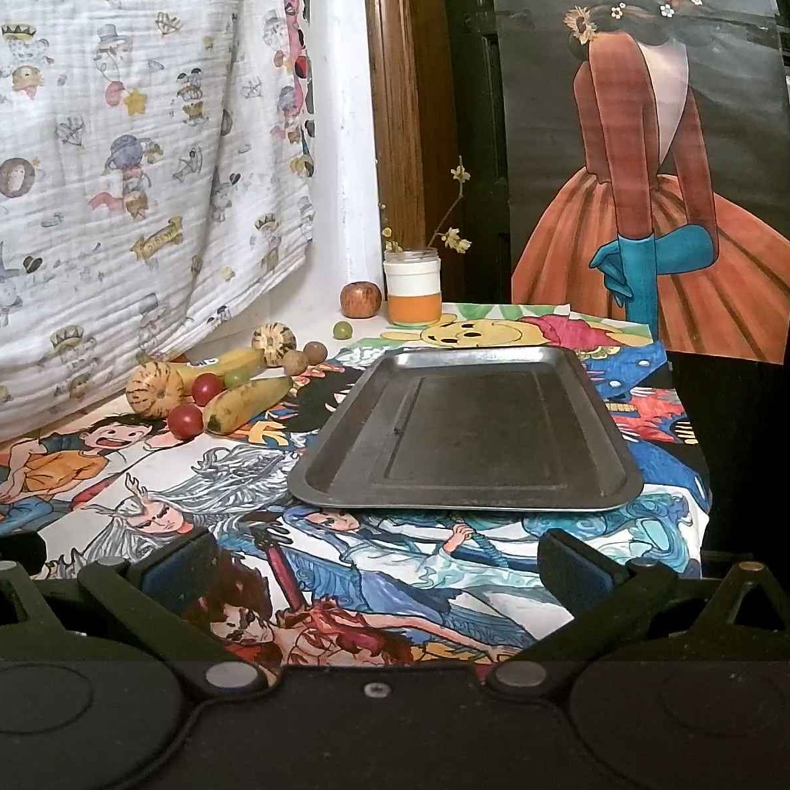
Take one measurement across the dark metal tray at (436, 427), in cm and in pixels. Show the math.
Actual size ~ 20.6 cm
Edges: (323, 429), (617, 429)
Size in pixels = 617 - 323 = 294 px
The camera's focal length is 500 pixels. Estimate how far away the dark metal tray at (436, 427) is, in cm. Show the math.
Depth = focal length * actual size / size in pixels = 500 * 20.6 / 294 = 35.0 cm
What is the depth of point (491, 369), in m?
0.491
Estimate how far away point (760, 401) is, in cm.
79.6
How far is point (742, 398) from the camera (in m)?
0.814
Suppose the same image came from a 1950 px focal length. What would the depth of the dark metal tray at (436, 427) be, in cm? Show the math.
Depth = focal length * actual size / size in pixels = 1950 * 20.6 / 294 = 136.6 cm
